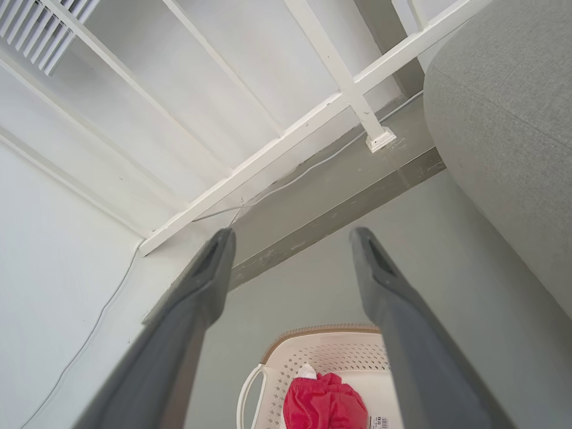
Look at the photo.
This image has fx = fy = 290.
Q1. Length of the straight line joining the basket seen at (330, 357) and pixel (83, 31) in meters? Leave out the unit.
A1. 0.841

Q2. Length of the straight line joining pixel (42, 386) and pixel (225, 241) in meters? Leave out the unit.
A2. 1.247

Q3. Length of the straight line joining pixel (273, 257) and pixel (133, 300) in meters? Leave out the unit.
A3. 0.564

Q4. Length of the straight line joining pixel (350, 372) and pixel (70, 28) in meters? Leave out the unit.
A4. 0.921

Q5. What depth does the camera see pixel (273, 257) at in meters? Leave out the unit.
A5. 0.871

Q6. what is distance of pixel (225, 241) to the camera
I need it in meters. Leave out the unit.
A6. 0.099

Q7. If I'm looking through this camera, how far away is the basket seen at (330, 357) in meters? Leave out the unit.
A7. 0.519

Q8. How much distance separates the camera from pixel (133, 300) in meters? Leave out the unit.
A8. 1.036

